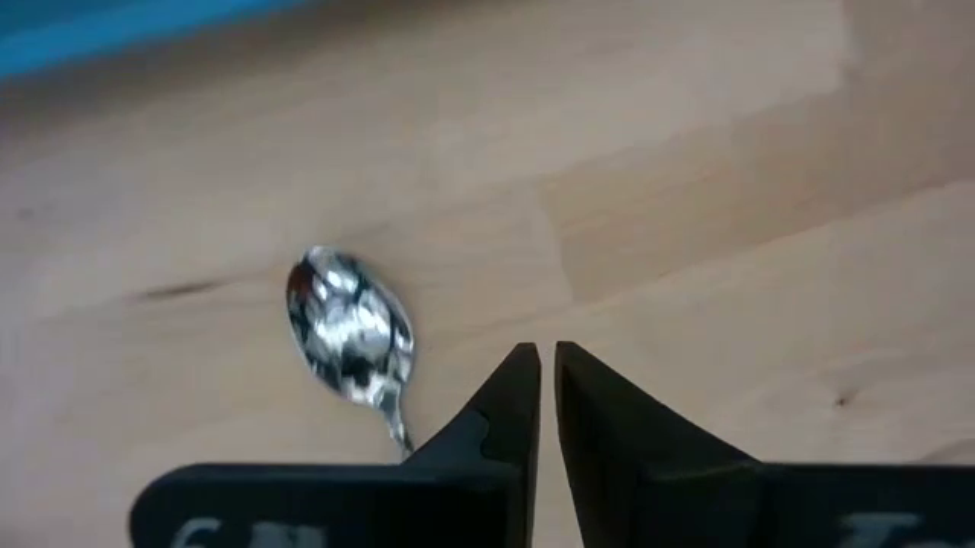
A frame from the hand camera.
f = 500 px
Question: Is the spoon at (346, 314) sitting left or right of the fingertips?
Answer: left

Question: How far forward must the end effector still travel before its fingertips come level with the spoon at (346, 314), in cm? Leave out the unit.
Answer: 4.1

